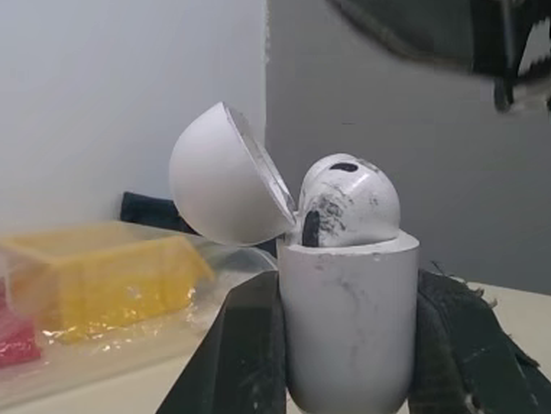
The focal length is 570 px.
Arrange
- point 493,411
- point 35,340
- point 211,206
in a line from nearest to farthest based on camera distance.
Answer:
point 493,411, point 211,206, point 35,340

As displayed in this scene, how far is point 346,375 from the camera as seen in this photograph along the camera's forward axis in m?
0.076

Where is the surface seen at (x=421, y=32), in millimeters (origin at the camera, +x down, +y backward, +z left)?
(-45, -147, -38)

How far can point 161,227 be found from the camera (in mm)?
669

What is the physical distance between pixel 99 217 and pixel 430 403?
2.321 ft

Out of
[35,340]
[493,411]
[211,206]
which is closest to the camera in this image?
[493,411]

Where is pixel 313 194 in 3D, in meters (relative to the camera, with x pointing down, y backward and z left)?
(-0.002, -0.082, -0.005)

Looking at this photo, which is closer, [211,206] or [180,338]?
[211,206]

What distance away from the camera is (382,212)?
0.081m

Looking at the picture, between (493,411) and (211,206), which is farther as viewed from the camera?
(211,206)

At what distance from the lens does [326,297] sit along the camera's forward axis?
7.6 centimetres

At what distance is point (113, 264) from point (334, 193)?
0.470 metres

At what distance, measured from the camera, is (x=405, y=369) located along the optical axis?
7.8 centimetres

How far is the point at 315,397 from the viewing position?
7.9cm

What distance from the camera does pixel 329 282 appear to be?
75mm

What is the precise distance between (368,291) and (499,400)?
22mm

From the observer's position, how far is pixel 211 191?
0.275 ft

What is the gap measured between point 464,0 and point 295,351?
0.121m

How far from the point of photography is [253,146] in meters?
0.088

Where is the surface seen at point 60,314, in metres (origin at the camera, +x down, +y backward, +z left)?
(0.094, -0.488, 0.186)

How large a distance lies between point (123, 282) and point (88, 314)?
42 millimetres
